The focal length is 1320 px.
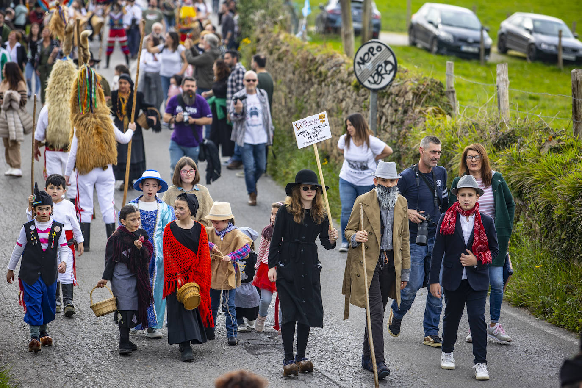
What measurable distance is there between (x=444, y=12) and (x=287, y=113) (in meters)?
22.1

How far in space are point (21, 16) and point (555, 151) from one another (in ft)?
98.1

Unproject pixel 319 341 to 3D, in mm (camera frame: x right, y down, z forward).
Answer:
(288, 1485, 13281)

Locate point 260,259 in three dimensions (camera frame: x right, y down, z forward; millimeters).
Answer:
(-317, 690, 13789)

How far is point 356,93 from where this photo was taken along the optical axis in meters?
24.0

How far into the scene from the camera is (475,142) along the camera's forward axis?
18.4 metres

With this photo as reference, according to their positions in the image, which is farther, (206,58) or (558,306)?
(206,58)

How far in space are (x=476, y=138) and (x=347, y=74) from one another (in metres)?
7.05

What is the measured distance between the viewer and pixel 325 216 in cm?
1186

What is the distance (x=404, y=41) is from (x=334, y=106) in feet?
114

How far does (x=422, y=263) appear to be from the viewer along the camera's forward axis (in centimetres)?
1345

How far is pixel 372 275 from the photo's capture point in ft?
38.7

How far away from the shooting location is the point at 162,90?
105ft

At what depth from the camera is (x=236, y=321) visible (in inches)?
520

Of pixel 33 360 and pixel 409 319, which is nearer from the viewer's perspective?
pixel 33 360

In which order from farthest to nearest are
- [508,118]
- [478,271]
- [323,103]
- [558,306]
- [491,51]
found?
[491,51] > [323,103] > [508,118] > [558,306] > [478,271]

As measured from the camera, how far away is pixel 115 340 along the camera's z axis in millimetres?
13023

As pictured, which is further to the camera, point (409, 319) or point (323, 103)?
point (323, 103)

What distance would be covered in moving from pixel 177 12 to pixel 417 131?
91.8 feet

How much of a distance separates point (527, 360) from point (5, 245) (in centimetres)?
830

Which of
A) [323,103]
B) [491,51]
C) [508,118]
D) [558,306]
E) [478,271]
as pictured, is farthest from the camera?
[491,51]

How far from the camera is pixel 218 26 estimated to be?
59937mm

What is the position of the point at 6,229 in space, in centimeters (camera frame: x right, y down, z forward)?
(-414, 52, 1912)
